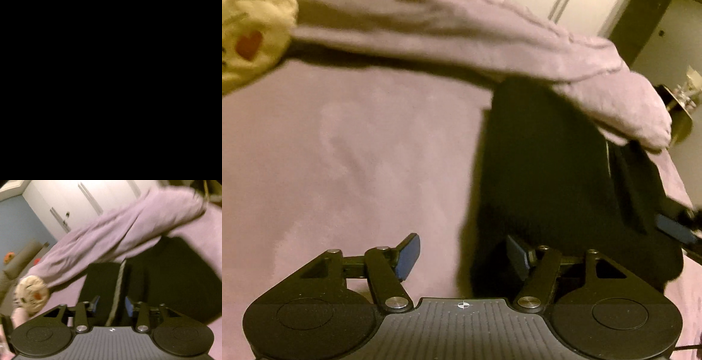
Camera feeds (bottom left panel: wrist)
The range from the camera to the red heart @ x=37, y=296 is 21.7 inches.
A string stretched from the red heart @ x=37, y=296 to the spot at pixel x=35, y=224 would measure 85.2 inches.
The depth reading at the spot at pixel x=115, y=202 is 62.4 inches.
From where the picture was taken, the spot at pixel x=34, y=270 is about 22.9 inches away.
